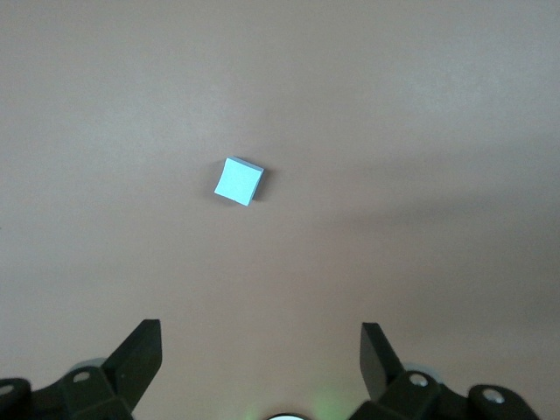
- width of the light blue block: 58mm
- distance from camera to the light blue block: 538mm
